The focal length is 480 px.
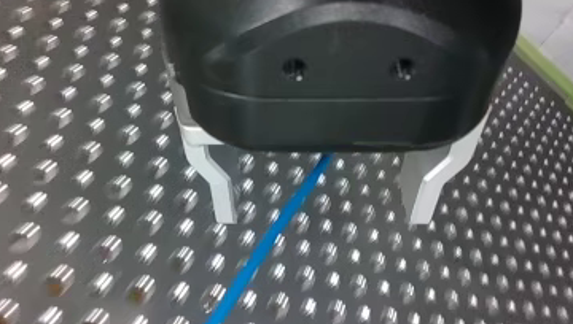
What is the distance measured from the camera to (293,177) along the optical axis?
0.813 feet

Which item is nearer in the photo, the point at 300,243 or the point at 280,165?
the point at 300,243

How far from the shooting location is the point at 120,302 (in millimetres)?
172

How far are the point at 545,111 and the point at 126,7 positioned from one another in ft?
1.184

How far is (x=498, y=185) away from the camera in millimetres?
330

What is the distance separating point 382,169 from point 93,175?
16.1 cm

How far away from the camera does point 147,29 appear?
26.4cm

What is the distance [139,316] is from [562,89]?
0.470 meters

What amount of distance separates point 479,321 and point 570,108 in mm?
311

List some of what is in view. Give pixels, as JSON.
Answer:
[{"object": "blue cable", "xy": [258, 261]}]

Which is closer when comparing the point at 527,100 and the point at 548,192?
the point at 548,192

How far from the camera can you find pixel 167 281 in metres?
0.184

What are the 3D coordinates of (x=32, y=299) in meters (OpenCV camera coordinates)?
(-0.084, 0.046, 0.160)

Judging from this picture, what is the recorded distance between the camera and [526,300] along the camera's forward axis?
0.271 metres

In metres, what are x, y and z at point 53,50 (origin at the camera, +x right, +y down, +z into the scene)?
(-0.108, -0.052, 0.228)

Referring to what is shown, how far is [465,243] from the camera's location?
0.909 feet

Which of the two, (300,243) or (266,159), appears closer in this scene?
(300,243)

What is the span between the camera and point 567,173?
1.264 ft
